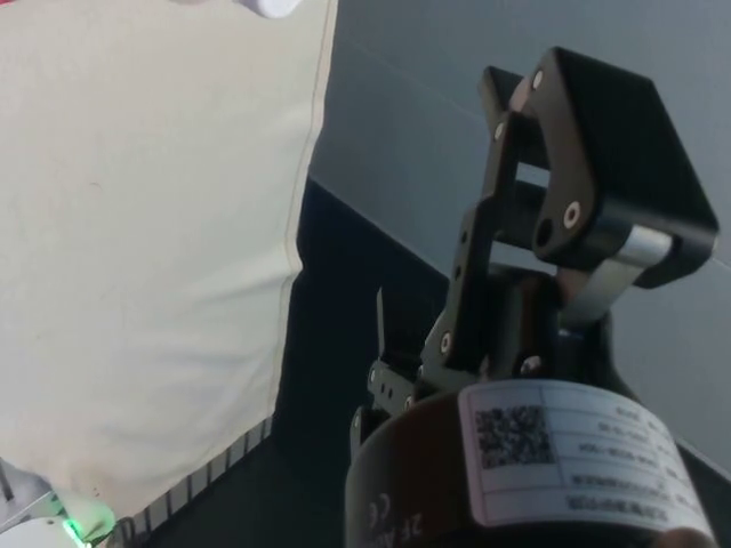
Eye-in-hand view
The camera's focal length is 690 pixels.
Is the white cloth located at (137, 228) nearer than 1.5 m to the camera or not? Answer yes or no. Yes
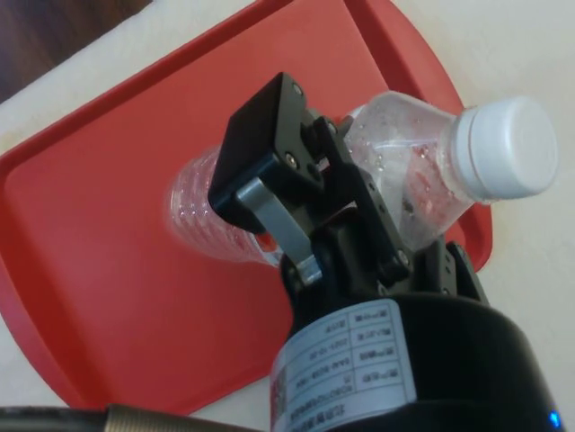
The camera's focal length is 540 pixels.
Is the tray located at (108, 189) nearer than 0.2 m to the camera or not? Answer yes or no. No
